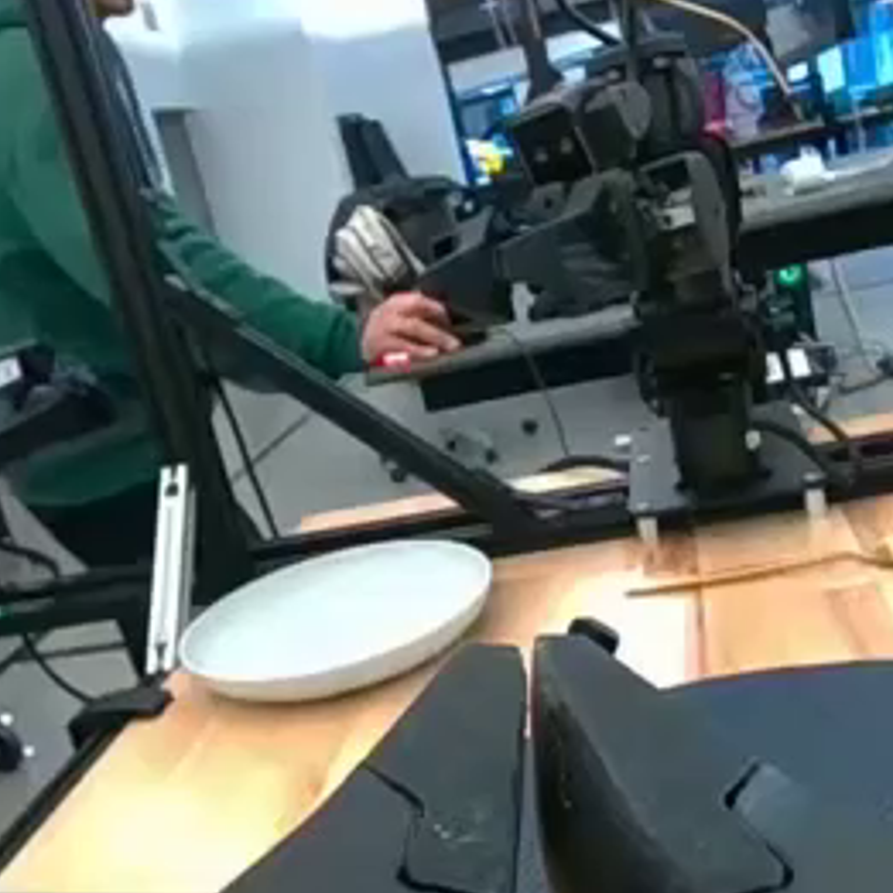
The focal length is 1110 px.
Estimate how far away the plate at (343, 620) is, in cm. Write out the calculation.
Actual span ≈ 19.2 cm
Opposite edges: (185, 666), (491, 579)
Span in pixels = √((491 − 185)² + (666 − 579)²) = 318 px
Distance = focal length × actual span / span in pixels = 1110 × 19.2 / 318 = 67.0 cm
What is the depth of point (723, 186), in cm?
65.6
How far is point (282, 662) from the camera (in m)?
0.662
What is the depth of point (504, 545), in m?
0.768
